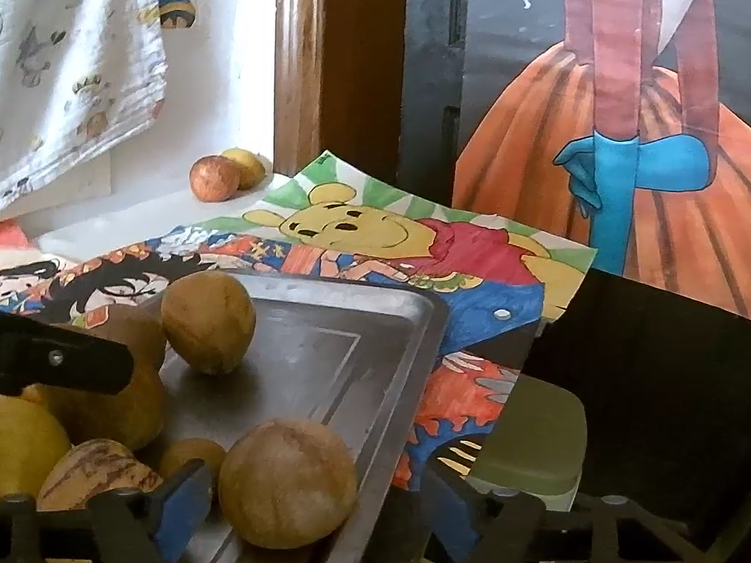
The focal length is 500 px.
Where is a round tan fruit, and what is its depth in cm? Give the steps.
Pixel: (289, 481)
Opposite edges: (287, 419), (287, 548)
Span in pixels = 548 - 419 = 129 px
Physical span ~ 4.4 cm
Distance from the camera = focal length * physical span / span in pixels = 500 * 4.4 / 129 = 17.1 cm
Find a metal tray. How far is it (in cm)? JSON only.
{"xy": [344, 355], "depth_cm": 28.8}
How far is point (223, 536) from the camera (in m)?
0.180
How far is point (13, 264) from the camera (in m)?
0.428
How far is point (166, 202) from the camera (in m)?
0.591
